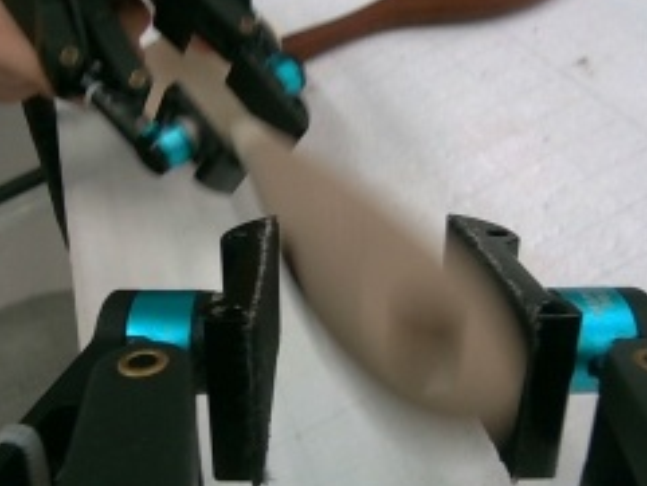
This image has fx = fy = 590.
the spot at 157,243-the spot at 65,272 closer to camera - the spot at 157,243
true distance the spot at 559,146 to the spot at 165,251 - 7 inches
more remote of the spot at 20,259 and the spot at 503,9 - the spot at 20,259
measured depth of the spot at 205,256 - 10 inches
d(the spot at 503,9, the spot at 205,256) - 8 inches
camera depth of the spot at 165,251 - 11 inches
distance camera to the spot at 559,146 - 10 inches
